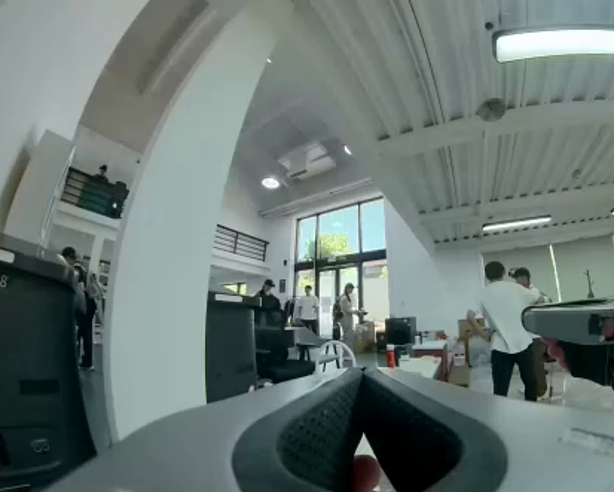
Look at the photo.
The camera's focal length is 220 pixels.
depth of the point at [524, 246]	358 centimeters
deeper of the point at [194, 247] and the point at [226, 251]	the point at [226, 251]
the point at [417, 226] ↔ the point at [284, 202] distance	495 centimeters
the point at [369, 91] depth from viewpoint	152 centimeters
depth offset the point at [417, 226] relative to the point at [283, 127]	-230 centimeters
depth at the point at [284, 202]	753 centimeters
